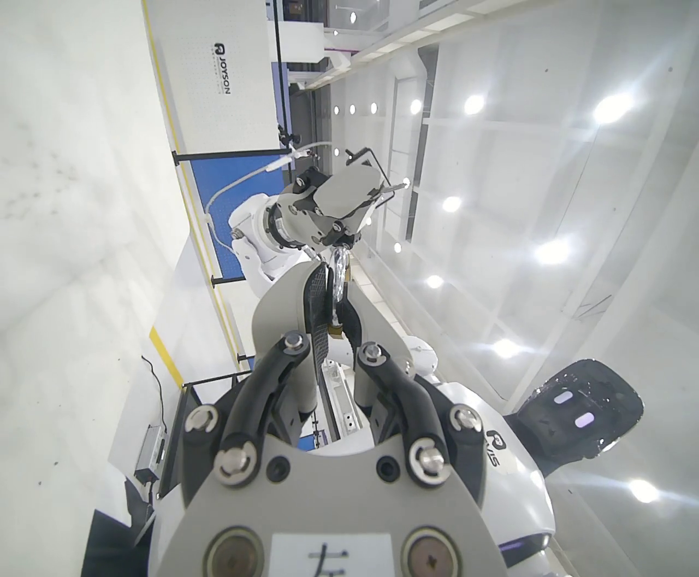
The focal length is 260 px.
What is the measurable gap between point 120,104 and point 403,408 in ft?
1.705

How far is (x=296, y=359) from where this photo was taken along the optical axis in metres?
0.088

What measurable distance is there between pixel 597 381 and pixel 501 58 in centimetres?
480.2

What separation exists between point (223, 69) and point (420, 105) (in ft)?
13.225

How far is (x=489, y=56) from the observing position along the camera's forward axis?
3506mm

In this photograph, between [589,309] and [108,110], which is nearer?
[108,110]

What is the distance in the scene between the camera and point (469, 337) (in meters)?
5.045

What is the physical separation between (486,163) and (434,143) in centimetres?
119.0

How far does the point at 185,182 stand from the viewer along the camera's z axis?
2.734 meters

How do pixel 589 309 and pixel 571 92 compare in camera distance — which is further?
pixel 589 309

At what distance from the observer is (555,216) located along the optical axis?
3.326m

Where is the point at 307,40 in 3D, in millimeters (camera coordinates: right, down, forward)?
(-603, -4566, 4551)

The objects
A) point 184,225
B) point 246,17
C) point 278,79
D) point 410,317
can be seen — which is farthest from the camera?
point 410,317

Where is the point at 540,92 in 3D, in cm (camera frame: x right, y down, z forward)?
(256.2, -249.5, 308.0)

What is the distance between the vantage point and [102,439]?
0.246m

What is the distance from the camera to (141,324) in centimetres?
36.5

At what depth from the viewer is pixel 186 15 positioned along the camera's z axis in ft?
6.458
